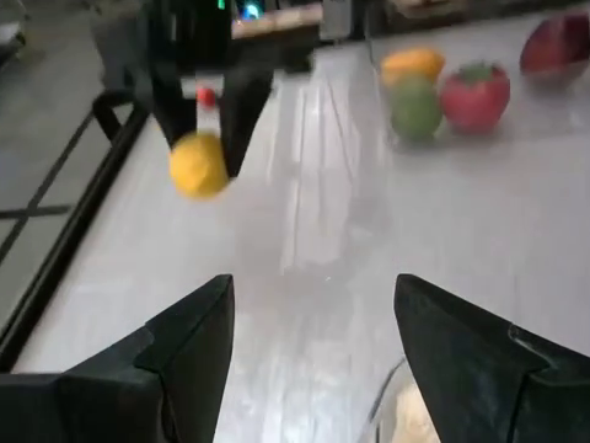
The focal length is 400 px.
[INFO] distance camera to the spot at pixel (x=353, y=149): 19.5 inches
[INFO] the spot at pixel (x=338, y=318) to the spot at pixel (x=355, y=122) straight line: 11.0 inches
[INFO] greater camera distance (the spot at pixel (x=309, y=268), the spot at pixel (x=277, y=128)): The spot at pixel (x=277, y=128)
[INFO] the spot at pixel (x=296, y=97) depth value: 23.4 inches
